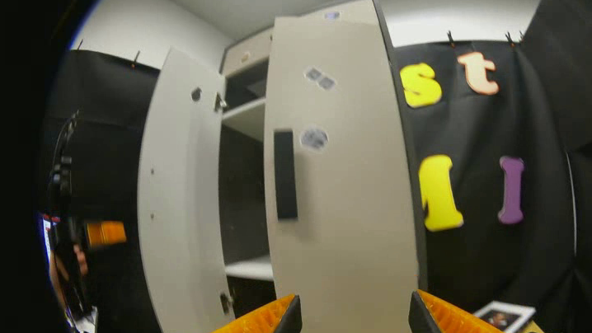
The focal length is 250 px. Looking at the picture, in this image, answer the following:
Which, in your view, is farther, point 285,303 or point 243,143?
point 243,143

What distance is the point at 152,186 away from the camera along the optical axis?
0.48 meters

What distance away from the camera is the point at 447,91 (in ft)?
3.04

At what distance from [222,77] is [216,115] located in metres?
0.16

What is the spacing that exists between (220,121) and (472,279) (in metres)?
1.13

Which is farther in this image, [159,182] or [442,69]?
[442,69]

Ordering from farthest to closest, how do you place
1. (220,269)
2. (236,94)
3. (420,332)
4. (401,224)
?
(236,94) → (220,269) → (401,224) → (420,332)

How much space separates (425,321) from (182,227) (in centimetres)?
56.4

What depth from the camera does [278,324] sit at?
0.337 ft

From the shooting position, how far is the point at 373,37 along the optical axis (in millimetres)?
476

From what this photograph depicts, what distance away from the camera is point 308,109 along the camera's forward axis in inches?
17.59

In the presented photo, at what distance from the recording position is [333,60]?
470 mm

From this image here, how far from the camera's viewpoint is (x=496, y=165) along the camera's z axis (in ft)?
2.53

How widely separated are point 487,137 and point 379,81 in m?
0.73

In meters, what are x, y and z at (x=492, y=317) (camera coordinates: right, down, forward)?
(0.493, 0.426, 0.364)

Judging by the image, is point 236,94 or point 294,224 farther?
point 236,94

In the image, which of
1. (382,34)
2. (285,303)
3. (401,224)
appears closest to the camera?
(285,303)

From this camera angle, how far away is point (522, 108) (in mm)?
759

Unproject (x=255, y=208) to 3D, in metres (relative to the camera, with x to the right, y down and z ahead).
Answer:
(-0.133, 0.145, 0.785)

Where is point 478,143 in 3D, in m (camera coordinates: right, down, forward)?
(0.729, -0.145, 0.820)

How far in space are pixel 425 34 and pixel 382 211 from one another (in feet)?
4.22

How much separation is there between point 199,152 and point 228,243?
0.958ft

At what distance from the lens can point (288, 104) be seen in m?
0.46
